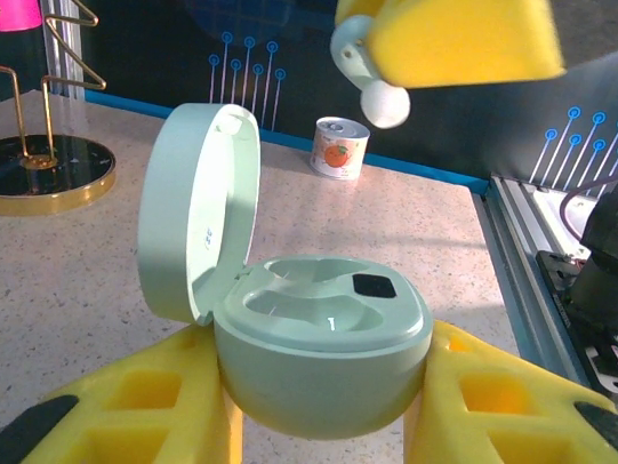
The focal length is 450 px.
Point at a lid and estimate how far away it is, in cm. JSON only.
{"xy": [195, 143], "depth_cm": 6.8}
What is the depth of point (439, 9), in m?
0.09
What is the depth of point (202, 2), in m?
0.68
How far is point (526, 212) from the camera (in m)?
0.62
